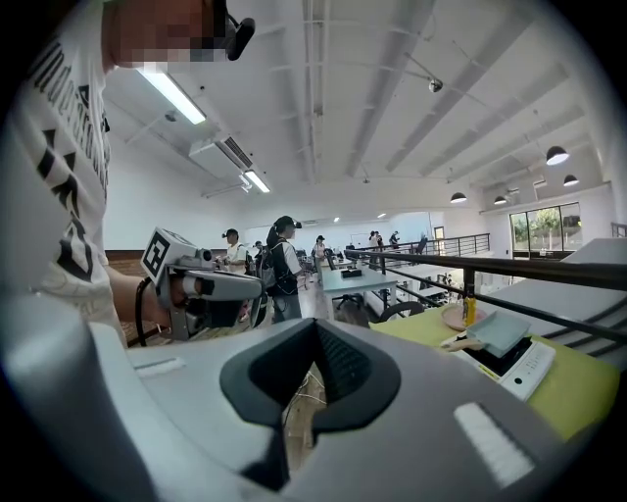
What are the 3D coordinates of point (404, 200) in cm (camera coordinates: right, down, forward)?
(320.1, -157.9, 482.7)

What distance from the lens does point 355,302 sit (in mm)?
2913

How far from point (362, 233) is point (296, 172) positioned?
316.9 centimetres

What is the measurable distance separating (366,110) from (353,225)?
3.661 meters

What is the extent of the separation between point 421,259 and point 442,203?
5623 millimetres

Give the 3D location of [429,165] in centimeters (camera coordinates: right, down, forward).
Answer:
(400.5, -277.8, 411.4)

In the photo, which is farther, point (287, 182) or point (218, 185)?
point (287, 182)

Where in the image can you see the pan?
(499,332)

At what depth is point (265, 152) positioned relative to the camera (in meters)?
3.009

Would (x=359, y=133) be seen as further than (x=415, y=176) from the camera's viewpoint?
No

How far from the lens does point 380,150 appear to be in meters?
3.577

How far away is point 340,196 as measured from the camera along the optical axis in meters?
4.894

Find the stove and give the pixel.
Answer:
(519, 365)

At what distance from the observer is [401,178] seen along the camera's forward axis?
4.765 metres

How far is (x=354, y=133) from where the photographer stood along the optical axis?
2.889 m

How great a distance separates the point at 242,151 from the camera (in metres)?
2.105

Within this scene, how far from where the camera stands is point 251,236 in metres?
4.885

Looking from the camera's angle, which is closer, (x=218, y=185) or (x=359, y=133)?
(x=359, y=133)

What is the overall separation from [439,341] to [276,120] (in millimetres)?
3387
